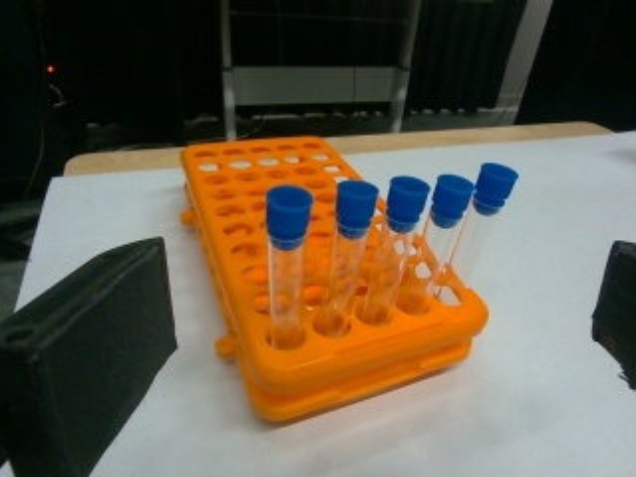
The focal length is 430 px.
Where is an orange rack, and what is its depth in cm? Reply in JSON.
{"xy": [305, 380], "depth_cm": 18.5}
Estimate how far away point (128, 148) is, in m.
1.823
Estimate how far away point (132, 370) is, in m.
0.075
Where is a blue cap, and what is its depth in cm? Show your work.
Position in the image: (287, 199)
Edge pixels: (289, 185), (289, 249)
Apparent span = 249 − 185 = 64 px
Actual span ≈ 2.2 cm
Depth = focal length × actual span ÷ apparent span = 430 × 2.2 ÷ 64 = 14.8 cm
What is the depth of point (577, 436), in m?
0.221
